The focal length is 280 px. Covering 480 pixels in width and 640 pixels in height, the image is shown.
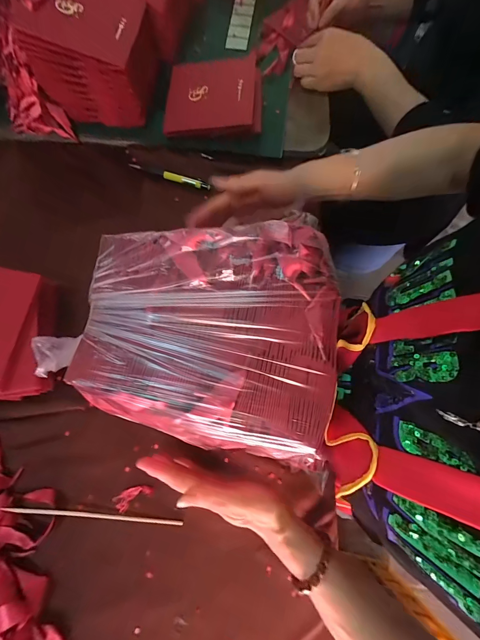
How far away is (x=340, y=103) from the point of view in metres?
0.49

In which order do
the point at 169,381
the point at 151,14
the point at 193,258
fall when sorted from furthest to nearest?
the point at 151,14 → the point at 193,258 → the point at 169,381

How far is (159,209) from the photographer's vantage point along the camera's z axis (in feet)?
1.49

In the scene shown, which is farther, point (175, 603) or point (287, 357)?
point (175, 603)

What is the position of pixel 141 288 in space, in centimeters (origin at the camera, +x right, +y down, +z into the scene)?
(-9.0, -2.9, 25.7)

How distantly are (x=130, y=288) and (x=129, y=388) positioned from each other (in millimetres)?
88

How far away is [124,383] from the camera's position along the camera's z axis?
0.765 feet

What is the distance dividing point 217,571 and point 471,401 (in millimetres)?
335

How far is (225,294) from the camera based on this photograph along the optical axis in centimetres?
25.5

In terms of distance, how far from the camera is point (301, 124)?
1.553ft

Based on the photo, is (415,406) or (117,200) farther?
(117,200)

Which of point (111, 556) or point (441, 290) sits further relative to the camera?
point (111, 556)

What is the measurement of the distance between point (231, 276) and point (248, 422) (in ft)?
0.42

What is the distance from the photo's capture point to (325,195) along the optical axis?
1.153 ft

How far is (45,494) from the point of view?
0.34 m

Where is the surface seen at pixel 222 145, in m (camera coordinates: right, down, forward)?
(-0.027, -0.275, 0.448)

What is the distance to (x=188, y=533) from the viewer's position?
13.23 inches

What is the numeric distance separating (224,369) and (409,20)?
0.81m

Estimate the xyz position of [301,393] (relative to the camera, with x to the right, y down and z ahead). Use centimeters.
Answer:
(5.2, 6.2, 24.1)

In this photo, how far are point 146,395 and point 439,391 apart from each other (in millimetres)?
207

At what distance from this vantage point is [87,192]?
45.1 centimetres

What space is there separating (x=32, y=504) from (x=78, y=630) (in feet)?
0.48

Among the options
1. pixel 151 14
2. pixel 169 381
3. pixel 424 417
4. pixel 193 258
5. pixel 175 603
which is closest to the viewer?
pixel 424 417
